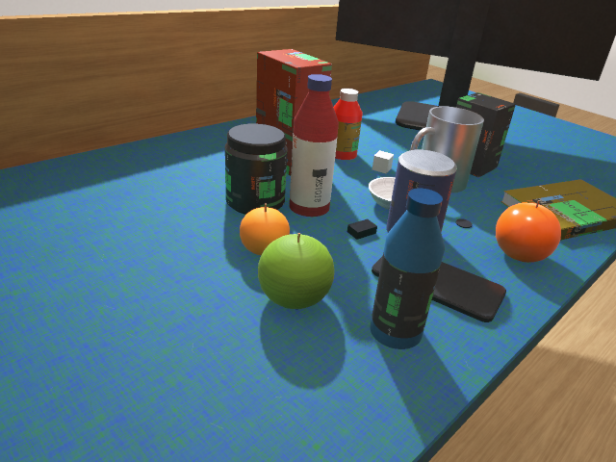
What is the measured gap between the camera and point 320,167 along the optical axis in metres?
0.659

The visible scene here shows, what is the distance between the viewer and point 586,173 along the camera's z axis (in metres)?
0.907

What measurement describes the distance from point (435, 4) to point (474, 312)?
0.706m

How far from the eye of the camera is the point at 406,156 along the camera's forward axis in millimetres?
625

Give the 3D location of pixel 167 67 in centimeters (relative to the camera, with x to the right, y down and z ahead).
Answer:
(-24.2, -28.4, 88.2)

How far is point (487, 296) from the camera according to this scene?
21.90 inches

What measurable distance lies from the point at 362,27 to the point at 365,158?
0.337 metres

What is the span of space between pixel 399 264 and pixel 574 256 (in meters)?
0.353

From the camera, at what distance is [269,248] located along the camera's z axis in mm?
511

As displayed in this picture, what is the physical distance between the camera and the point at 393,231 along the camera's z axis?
0.448 meters

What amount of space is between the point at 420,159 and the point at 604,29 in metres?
0.592

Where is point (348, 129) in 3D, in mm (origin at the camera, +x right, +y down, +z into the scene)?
(70, -173, 845)

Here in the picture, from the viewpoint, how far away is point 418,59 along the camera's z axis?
1373 millimetres

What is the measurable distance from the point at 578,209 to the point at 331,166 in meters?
0.389

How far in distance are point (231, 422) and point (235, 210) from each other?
0.342m

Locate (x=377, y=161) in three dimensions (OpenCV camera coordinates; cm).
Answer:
(11.8, -11.8, 83.5)

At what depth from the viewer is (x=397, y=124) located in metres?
1.053

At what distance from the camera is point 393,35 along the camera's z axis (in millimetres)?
1033
